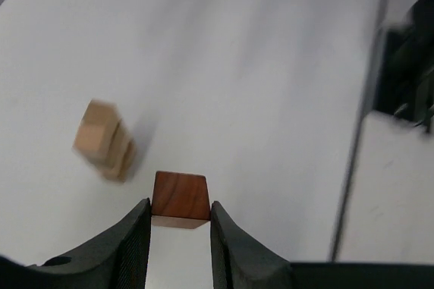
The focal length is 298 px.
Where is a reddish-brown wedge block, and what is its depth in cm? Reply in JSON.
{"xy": [180, 194], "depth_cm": 15.6}
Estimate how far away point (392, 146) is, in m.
0.47
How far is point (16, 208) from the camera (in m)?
0.43
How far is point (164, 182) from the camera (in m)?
0.16
